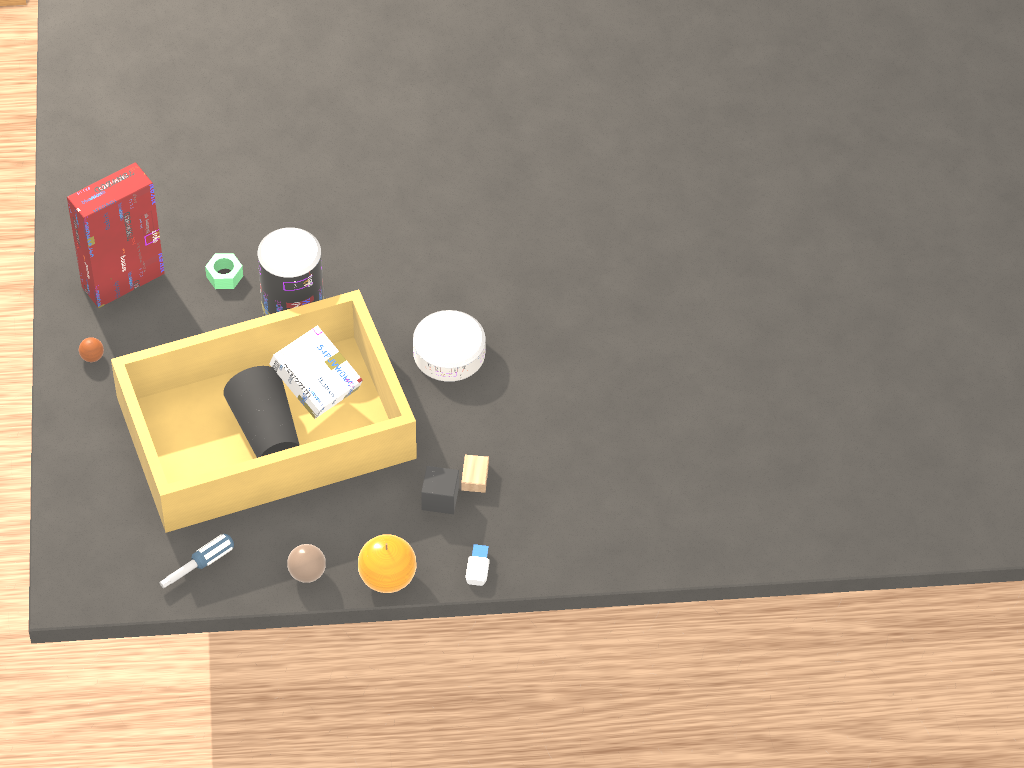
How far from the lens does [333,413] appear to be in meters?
3.36

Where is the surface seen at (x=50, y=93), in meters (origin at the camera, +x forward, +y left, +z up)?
(3.644, 0.582, 0.367)

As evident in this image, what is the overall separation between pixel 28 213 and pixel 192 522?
1301mm

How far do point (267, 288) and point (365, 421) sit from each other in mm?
196

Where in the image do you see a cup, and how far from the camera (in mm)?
[262,410], 3281 mm

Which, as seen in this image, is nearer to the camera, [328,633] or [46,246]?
[46,246]

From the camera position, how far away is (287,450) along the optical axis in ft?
10.63

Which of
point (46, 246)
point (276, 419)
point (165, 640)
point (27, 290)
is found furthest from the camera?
point (27, 290)

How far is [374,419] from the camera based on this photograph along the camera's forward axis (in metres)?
3.35

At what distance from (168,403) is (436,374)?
0.31 metres

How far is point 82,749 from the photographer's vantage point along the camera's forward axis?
3893 mm

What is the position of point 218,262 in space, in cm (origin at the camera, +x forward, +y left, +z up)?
(347.1, 35.3, 14.6)

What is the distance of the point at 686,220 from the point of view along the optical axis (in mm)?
3542

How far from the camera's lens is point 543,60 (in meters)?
3.69

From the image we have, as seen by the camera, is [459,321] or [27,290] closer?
[459,321]

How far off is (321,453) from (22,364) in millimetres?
1144

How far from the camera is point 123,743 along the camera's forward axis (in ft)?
12.79

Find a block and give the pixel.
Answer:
[475,473]

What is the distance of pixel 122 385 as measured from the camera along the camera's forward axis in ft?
10.79
